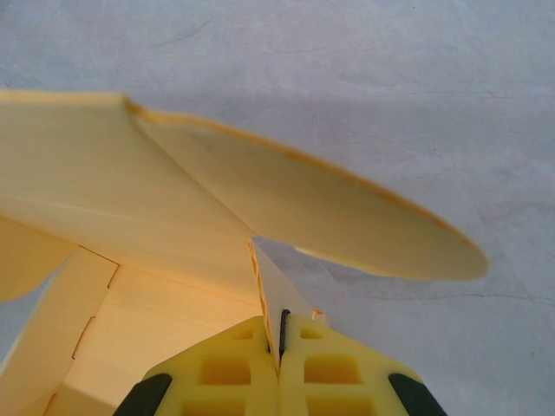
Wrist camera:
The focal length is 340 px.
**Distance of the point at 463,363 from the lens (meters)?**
0.166 meters

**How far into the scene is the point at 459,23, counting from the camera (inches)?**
10.3 inches

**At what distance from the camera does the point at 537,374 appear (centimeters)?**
15.8 centimeters

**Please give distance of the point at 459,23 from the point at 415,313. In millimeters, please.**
225 millimeters

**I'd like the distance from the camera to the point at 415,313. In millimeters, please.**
180 millimeters

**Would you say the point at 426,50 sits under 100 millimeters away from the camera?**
no

